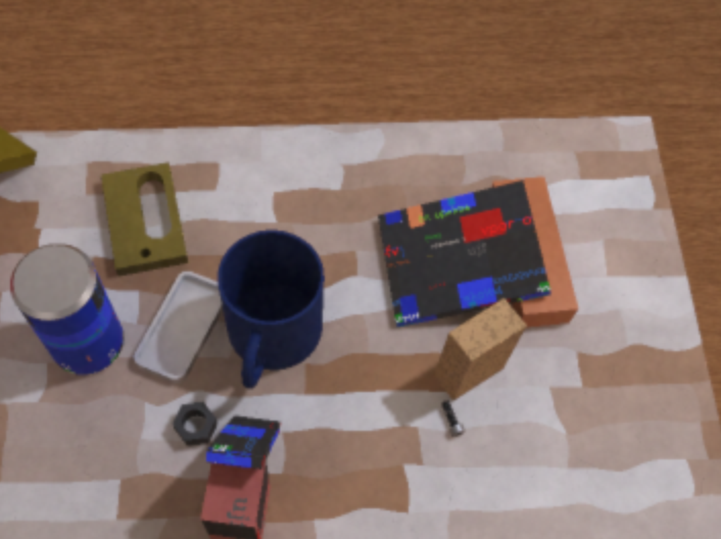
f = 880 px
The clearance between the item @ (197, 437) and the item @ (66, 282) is 0.077m.
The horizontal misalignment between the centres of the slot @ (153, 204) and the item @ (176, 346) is 0.126m.
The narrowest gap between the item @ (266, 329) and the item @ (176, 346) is 0.007m.
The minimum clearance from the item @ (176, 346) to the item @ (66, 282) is 0.015m.
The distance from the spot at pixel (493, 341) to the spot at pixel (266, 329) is 0.177m.
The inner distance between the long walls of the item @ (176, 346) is 0.042m.
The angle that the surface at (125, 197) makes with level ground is 1°.
